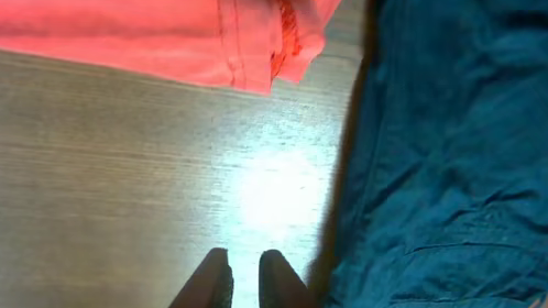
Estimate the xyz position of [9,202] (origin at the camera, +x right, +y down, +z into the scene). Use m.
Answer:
(-0.150, 0.028, 0.190)

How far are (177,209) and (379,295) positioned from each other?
0.516ft

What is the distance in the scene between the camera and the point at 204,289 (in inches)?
2.72

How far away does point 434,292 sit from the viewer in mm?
307

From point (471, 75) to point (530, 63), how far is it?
4.0cm

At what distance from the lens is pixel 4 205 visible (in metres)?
0.19

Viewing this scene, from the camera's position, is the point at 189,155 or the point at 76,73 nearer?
the point at 76,73

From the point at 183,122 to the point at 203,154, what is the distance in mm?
24

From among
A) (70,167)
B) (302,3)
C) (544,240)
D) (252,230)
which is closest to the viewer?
(302,3)

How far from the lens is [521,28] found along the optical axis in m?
0.20

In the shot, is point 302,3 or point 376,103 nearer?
point 302,3

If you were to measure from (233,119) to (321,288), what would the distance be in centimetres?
17.5

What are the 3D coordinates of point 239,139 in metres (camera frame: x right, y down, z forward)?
(-0.020, -0.009, 0.206)

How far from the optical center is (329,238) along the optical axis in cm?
27.0

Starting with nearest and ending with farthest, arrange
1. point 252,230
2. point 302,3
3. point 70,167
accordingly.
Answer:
point 302,3, point 70,167, point 252,230

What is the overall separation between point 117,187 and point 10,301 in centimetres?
11.9

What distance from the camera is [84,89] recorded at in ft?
0.56

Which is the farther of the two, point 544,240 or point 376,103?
point 544,240

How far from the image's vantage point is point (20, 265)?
21.5 centimetres

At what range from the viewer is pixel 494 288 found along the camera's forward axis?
0.33m

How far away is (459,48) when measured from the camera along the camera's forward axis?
192 millimetres

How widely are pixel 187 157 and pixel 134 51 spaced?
0.07 meters

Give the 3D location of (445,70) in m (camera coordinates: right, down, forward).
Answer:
(0.090, -0.044, 0.194)
